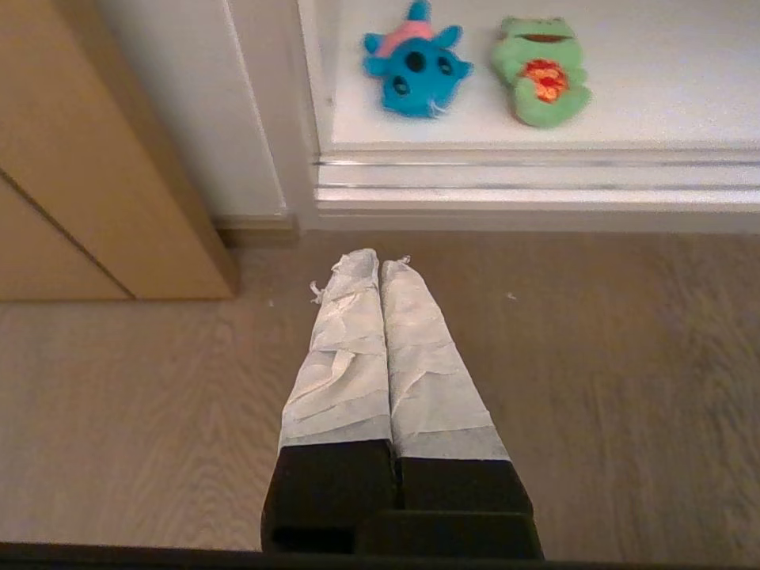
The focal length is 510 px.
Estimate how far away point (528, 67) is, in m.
0.769
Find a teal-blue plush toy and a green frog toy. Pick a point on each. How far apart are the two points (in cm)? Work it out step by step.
Teal-blue plush toy: at (414, 62), depth ≈ 79.1 cm
Green frog toy: at (537, 52), depth ≈ 76.9 cm
Difference across the image ≈ 18.3 cm
Depth difference = 79.1 - 76.9 = 2.2 cm
Total distance = √(difference across the image² + depth difference²) = √(18.3² + 2.2²) = 18.4 cm
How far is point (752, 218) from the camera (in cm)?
76.8
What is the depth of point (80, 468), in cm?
74.0
